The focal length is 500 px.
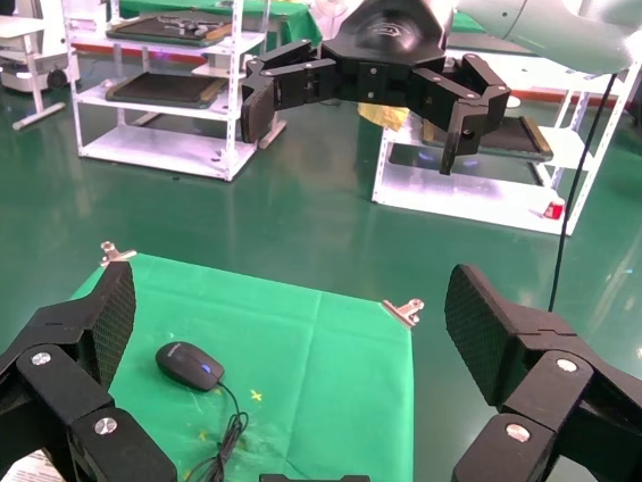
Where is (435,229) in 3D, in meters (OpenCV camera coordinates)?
(0.539, -0.056, 2.450)

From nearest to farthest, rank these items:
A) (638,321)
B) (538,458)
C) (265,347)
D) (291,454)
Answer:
(538,458), (291,454), (265,347), (638,321)

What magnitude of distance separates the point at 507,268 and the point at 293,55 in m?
2.097

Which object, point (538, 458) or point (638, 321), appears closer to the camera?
point (538, 458)

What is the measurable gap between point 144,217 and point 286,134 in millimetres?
1304

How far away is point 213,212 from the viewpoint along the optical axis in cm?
235.9

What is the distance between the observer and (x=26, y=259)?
190.2 cm

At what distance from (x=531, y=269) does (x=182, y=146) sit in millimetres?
1975

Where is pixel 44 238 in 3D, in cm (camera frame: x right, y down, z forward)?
(-120.6, -1.3, 203.0)

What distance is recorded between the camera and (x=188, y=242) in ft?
7.000

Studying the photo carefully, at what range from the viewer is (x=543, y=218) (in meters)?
2.613

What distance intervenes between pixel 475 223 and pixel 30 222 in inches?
83.43

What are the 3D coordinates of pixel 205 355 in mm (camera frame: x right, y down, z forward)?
(-166, 163, 689)

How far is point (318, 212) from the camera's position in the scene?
96.91 inches

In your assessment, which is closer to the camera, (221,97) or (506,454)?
(506,454)

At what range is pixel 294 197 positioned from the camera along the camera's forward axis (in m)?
2.568

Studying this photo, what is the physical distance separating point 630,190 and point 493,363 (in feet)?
10.705

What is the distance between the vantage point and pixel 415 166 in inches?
117.13

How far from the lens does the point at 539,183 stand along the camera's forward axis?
294.3cm

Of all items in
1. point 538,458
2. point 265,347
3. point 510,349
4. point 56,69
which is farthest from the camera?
point 56,69

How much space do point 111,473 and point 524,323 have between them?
10.2 cm

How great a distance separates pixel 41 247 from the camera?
197.8 cm
